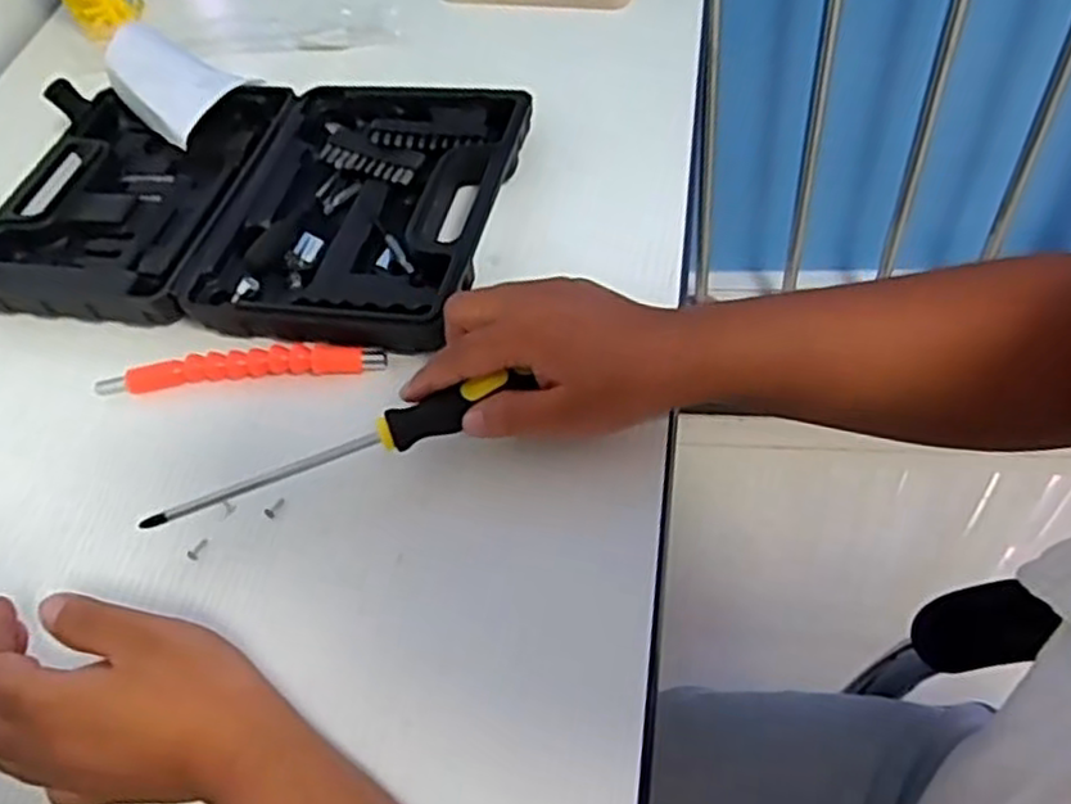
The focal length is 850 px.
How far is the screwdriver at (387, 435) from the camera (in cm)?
41.1
